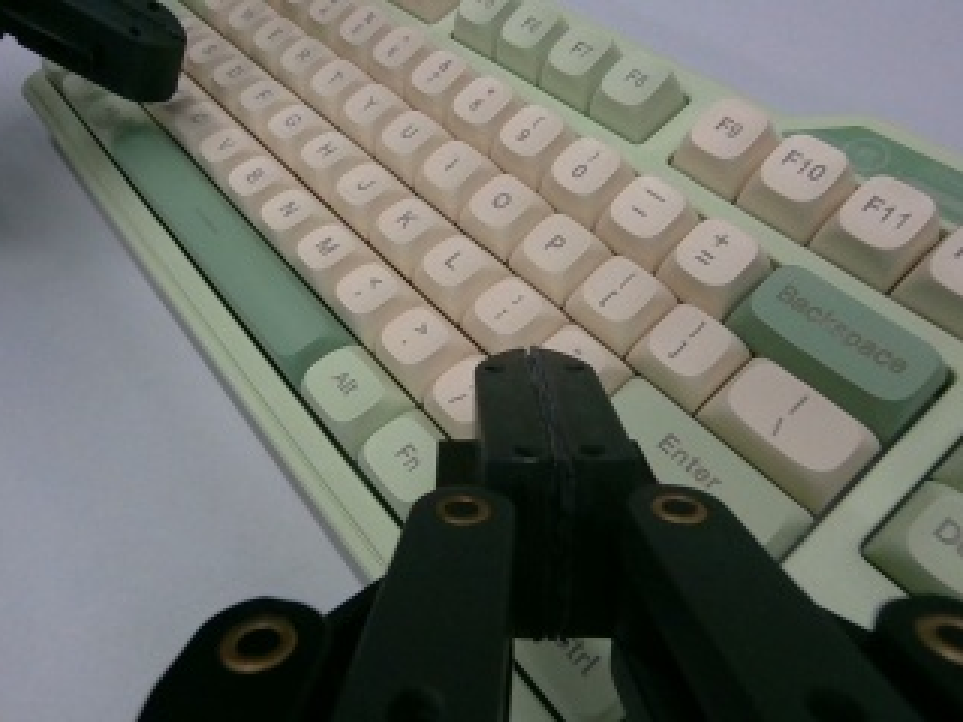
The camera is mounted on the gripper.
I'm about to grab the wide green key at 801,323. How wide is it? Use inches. I'd estimate 0.7 in.
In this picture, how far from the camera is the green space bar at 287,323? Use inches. 6.1 in.
